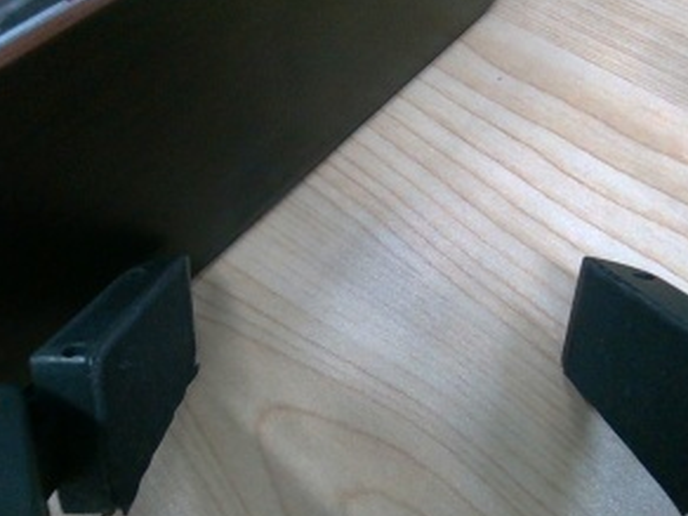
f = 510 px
Seen from the camera, which is farther off, pixel (90, 234) or pixel (276, 196)? Reply in plain English.
=> That would be pixel (276, 196).
distance camera pixel (121, 156)
In cm, please. A rough figure will do. Reply in plain English.
=> Around 7 cm.
Depth of pixel (500, 253) from the viewer in cm? A rough figure will do. Reply in plain English.
=> 12 cm, roughly.
I'd like the distance from the camera to pixel (316, 55). In cm, please. A rough figure will do. Reply in plain English.
=> I'd estimate 10 cm.
Give me the range from the camera to pixel (470, 187). In cm, please. A rough figure will do. Reply in plain English.
=> Pixel (470, 187) sits about 12 cm away.
From the camera, how far is pixel (133, 227) in cm? A rough figure will do. Reply in plain English.
=> 8 cm.
how far is it pixel (133, 227) to pixel (316, 55)
In cm, please. A rough figure will do. Reply in plain English.
=> roughly 5 cm
